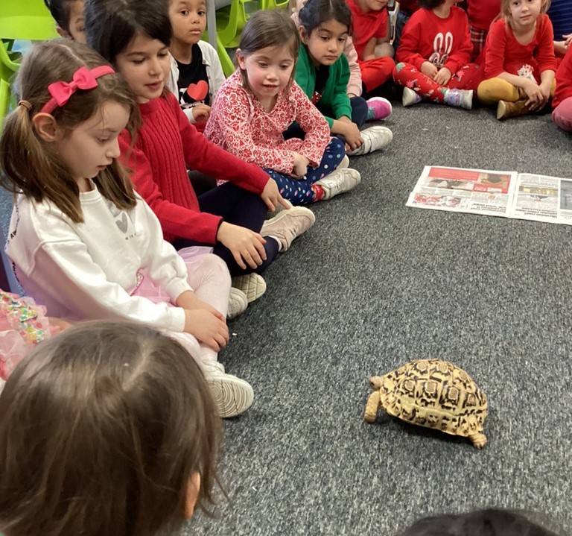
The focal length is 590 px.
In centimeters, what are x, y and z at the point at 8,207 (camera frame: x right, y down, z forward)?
(-85, -19, 182)

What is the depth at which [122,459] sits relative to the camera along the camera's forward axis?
44cm

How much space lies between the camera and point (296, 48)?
5.29 feet

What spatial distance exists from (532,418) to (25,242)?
0.91m

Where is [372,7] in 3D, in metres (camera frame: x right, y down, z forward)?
(0.38, -1.16, 2.64)

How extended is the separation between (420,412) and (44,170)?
2.37 ft

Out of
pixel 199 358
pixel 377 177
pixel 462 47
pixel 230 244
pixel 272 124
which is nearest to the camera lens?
pixel 199 358

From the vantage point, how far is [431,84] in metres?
2.70

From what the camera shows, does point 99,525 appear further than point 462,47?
No

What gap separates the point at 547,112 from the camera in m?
2.61

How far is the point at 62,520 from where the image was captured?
0.44 m

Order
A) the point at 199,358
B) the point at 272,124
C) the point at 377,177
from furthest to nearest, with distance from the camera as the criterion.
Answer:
the point at 377,177 > the point at 272,124 > the point at 199,358

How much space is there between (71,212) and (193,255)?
0.41 m

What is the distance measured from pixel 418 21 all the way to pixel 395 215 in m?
1.42

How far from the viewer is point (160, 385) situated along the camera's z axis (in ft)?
1.52

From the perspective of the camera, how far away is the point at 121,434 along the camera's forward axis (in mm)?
440

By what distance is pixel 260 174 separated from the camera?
4.88 feet

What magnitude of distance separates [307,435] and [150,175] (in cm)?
64

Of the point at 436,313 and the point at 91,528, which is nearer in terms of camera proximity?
the point at 91,528

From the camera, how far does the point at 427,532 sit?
376 millimetres

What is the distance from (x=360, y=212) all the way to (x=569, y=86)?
4.17ft

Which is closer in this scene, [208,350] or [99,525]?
[99,525]

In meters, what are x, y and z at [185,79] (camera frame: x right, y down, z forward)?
(-0.29, -0.55, 1.72)
